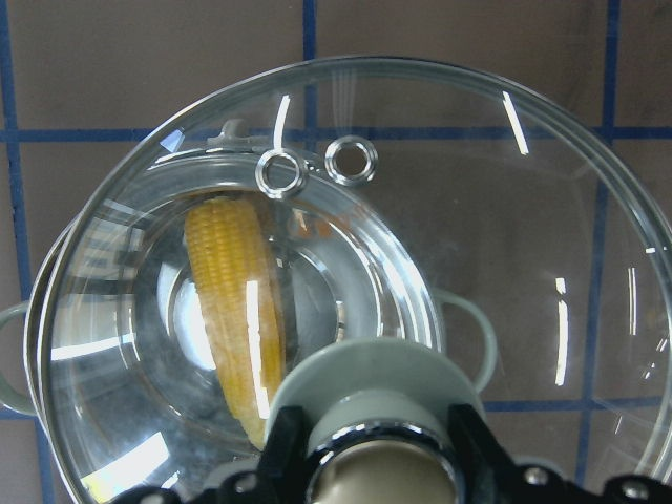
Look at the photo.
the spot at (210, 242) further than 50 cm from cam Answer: No.
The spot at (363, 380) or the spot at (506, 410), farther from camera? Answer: The spot at (506, 410).
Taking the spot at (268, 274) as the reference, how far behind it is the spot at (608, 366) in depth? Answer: Around 14.2 cm.
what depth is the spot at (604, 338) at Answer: Around 41.2 cm.
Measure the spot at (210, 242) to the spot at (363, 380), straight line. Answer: Around 13.8 cm.
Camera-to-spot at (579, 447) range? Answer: Around 43.6 cm.
